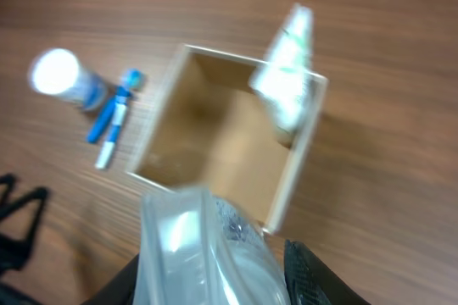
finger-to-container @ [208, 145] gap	34.6 centimeters
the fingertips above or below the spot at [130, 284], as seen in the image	above
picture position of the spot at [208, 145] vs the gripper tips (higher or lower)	higher
